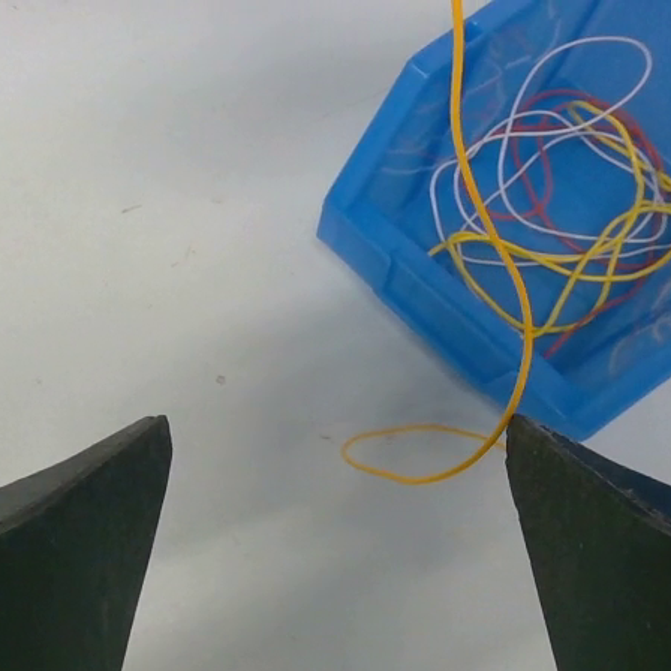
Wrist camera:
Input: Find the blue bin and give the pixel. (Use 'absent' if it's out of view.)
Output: [424, 292]
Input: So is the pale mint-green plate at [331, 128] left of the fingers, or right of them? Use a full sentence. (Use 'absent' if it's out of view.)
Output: absent
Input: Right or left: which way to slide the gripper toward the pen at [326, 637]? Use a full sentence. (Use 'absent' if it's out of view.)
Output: absent
